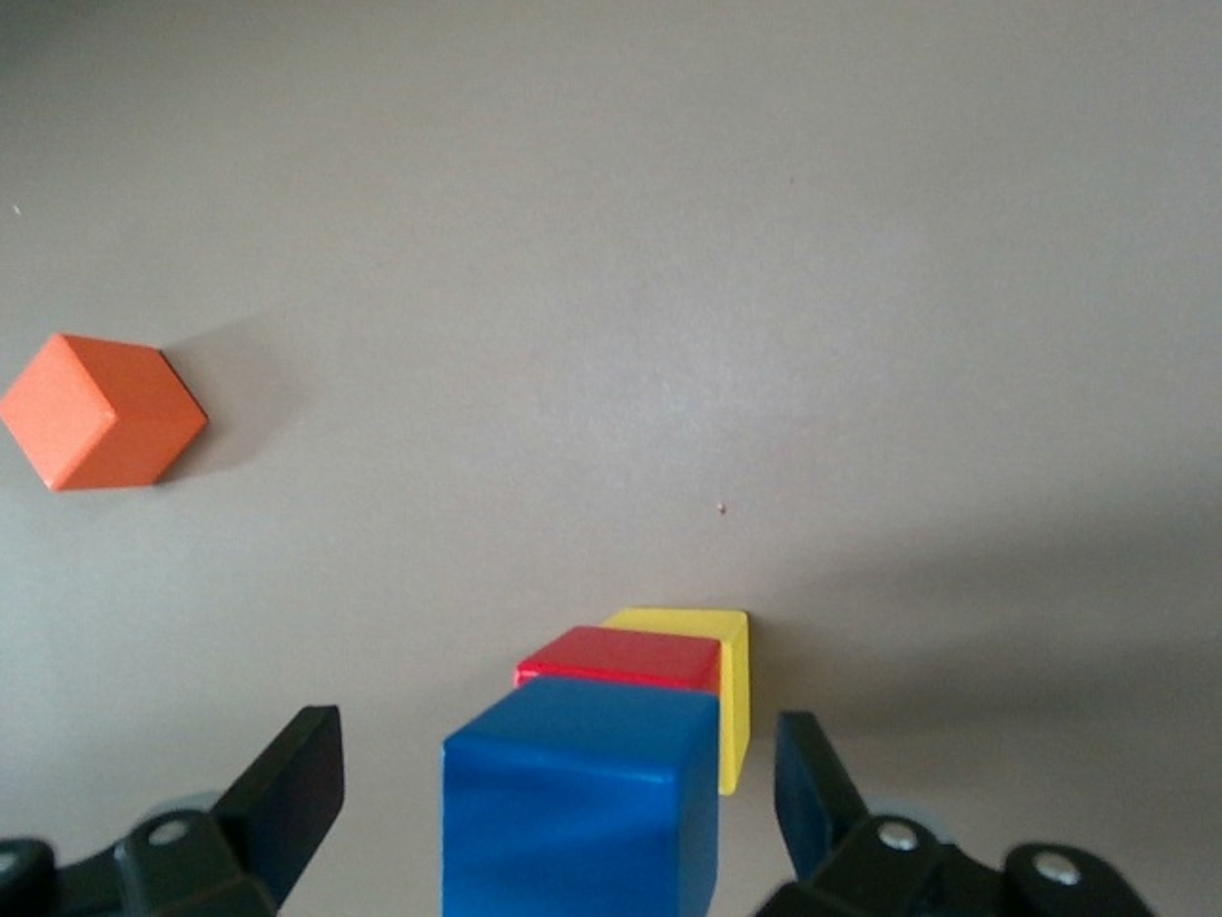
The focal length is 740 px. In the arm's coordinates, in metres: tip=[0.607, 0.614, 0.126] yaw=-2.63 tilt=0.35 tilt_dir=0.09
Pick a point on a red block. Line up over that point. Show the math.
Red block: at (619, 660)
Where the gripper would land: (567, 730)
Offset right in the image ≈ -0.001 m
Offset up in the image ≈ 0.005 m
Image right, in the arm's axes = (cos(yaw), sin(yaw)) = (cos(-2.63), sin(-2.63)) = (-0.872, -0.490)
Image up, in the arm's axes = (-sin(yaw), cos(yaw)) = (0.490, -0.872)
Move = offset right × image right + offset up × image up = -0.001 × (-0.872, -0.490) + 0.005 × (0.490, -0.872) = (0.003, -0.004) m
New position = tip + move = (0.607, 0.614) + (0.003, -0.004) = (0.610, 0.610) m
Length of the move = √(0.003² + (-0.004)²) = 0.005 m
Lined up before moving (within 0.02 m)? 0.005 < 0.02, so yes
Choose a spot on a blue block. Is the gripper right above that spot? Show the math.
Blue block: at (585, 801)
Where the gripper would land: (567, 730)
Offset right in the image ≈ 0.013 m
Offset up in the image ≈ -0.006 m
Image right, in the arm's axes = (cos(yaw), sin(yaw)) = (cos(-2.63), sin(-2.63)) = (-0.872, -0.490)
Image up, in the arm's axes = (-sin(yaw), cos(yaw)) = (0.490, -0.872)
Move = offset right × image right + offset up × image up = 0.013 × (-0.872, -0.490) + (-0.006) × (0.490, -0.872) = (-0.014, -0.001) m
New position = tip + move = (0.607, 0.614) + (-0.014, -0.001) = (0.593, 0.613) m
Length of the move = √((-0.014)² + (-0.001)²) = 0.014 m
Lined up (within 0.02 m)? 0.014 < 0.02, so yes
